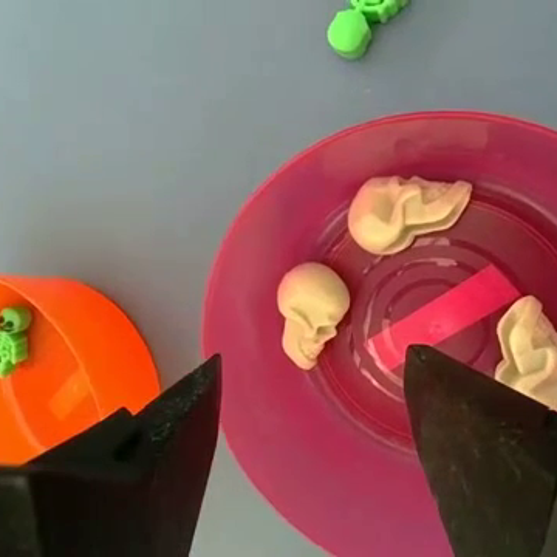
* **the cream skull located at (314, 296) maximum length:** 1.2 in.
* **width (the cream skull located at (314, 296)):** 0.8 in.
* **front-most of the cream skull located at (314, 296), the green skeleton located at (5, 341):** The cream skull.
